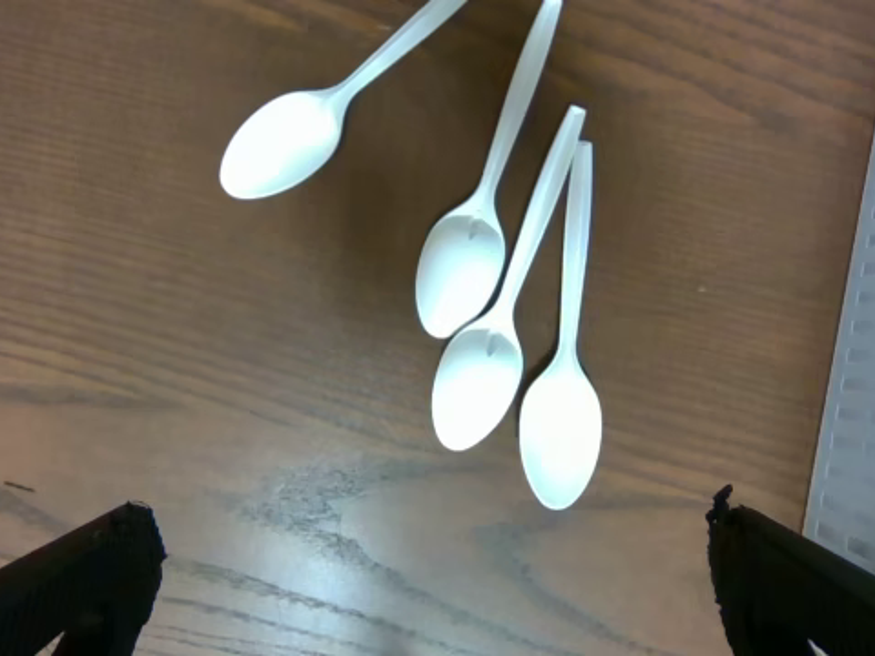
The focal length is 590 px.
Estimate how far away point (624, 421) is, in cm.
27.9
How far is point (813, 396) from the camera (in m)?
0.284
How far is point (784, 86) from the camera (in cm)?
28.6
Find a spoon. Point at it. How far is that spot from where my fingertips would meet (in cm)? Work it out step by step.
Where the fingertips would meet: at (422, 538), depth ~ 9.5 cm
Spoon: at (480, 370), depth ~ 27.0 cm
Ahead = object depth - fingertip depth = 27.0 - 9.5 = 17.5 cm
Right of the fingertips ~ 2.4 cm
Down from the fingertips ~ -1.5 cm
Total distance = sqrt(ahead**2 + right**2 + down**2) = sqrt(17.5**2 + 2.4**2 + (-1.5)**2) = 17.7 cm
